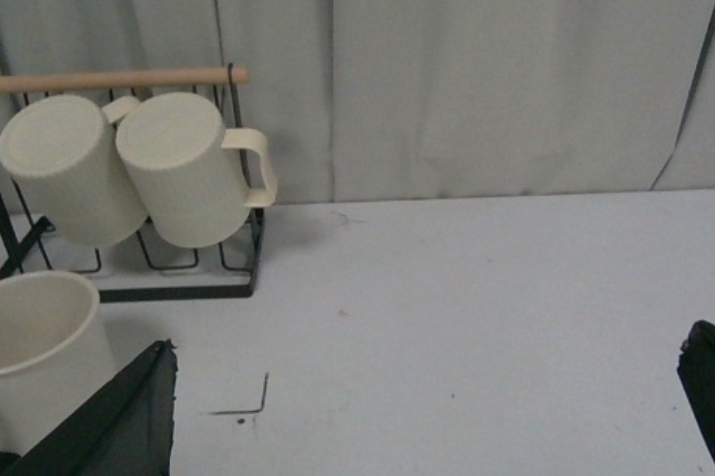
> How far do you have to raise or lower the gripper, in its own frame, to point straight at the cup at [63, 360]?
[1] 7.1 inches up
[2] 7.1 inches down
[2]
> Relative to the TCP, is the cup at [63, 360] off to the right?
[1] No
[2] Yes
[1]
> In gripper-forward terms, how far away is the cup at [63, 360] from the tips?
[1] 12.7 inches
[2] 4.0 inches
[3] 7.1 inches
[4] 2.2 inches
[3]
